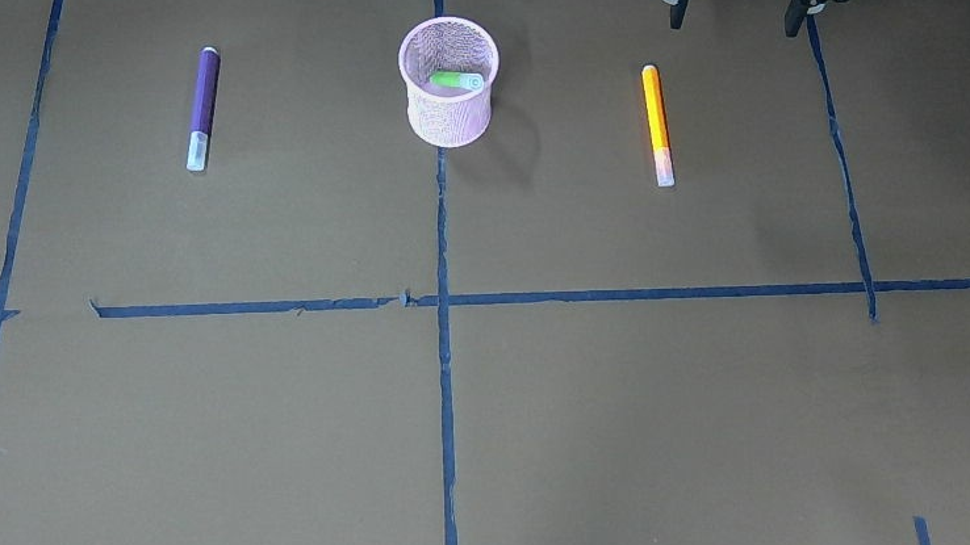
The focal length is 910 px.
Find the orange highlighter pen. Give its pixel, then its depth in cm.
(660, 131), 91.4 cm
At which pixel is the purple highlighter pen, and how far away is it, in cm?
(208, 66), 91.7 cm
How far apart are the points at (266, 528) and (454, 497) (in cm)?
15.7
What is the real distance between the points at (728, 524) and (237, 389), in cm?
43.6
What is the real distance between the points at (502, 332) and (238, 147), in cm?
31.8
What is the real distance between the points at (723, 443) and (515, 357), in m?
0.196
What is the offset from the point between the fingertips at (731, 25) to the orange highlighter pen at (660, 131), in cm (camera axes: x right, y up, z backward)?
-2.5, -7.3, -18.6
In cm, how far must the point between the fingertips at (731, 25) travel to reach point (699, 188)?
20.8
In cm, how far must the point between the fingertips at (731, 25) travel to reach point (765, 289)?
26.6
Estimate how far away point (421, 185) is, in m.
0.881
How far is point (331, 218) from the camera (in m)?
0.863
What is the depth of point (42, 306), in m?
0.817
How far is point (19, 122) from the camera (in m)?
0.888
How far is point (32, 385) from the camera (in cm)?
78.7
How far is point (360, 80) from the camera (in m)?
0.927
